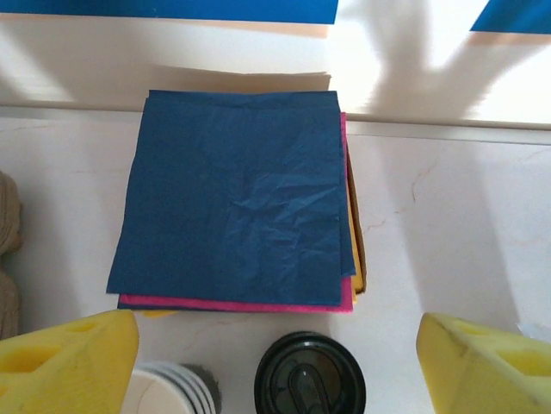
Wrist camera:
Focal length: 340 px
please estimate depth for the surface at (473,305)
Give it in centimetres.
It's roughly 34.9 centimetres from the lens.

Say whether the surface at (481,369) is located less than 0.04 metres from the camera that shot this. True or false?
false

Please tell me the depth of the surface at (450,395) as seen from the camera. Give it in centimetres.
The surface at (450,395) sits about 7.9 centimetres away.

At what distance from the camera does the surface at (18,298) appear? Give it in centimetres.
It's 32.4 centimetres away.

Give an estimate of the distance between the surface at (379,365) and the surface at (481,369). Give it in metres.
Close to 0.298 metres.

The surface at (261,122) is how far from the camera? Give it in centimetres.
Roughly 34.8 centimetres from the viewpoint.

